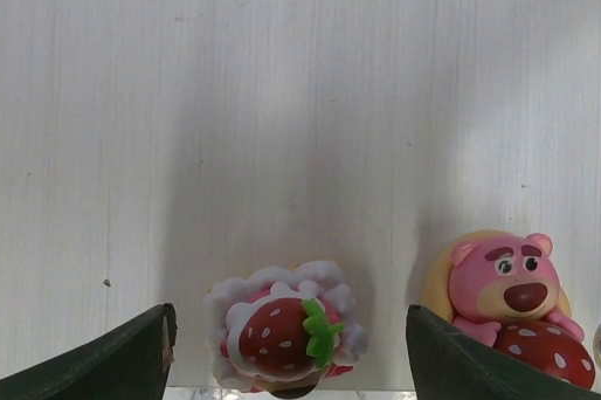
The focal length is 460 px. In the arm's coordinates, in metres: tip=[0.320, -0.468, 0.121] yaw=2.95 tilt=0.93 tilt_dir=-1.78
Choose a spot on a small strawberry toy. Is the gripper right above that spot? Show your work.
Small strawberry toy: at (287, 332)
Spot straight below the gripper: (289, 314)
Error right in the picture ≈ 0.000 m
Error up in the picture ≈ -0.004 m
Picture right, in the arm's axes = (cos(yaw), sin(yaw)) = (cos(2.95), sin(2.95)) = (-0.982, 0.190)
Picture up, in the arm's axes = (-sin(yaw), cos(yaw)) = (-0.190, -0.982)
Move = error right × picture right + error up × picture up = 0.000 × (-0.982, 0.190) + (-0.004) × (-0.190, -0.982) = (0.001, 0.004) m
Target = tip + move = (0.320, -0.468) + (0.001, 0.004) = (0.321, -0.464) m
Length of the move = √(0.001² + 0.004²) = 0.004 m
Lined up (within 0.02 m)? 0.004 < 0.02, so yes
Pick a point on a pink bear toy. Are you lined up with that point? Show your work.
Pink bear toy: at (505, 281)
Spot straight below the gripper: (289, 314)
Error right in the picture ≈ 0.070 m
Error up in the picture ≈ 0.011 m
Picture right, in the arm's axes = (cos(yaw), sin(yaw)) = (cos(2.95), sin(2.95)) = (-0.982, 0.190)
Picture up, in the arm's axes = (-sin(yaw), cos(yaw)) = (-0.190, -0.982)
Move = error right × picture right + error up × picture up = 0.070 × (-0.982, 0.190) + 0.011 × (-0.190, -0.982) = (-0.071, 0.002) m
Target = tip + move = (0.320, -0.468) + (-0.071, 0.002) = (0.249, -0.466) m
Length of the move = √((-0.071)² + 0.002²) = 0.071 m
Lined up (within 0.02 m)? 0.071 ≥ 0.02, so no
